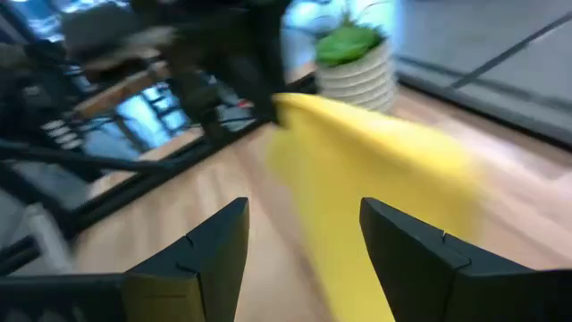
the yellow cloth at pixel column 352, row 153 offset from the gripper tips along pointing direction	0.063 metres
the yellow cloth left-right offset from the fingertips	0.029 metres to the right
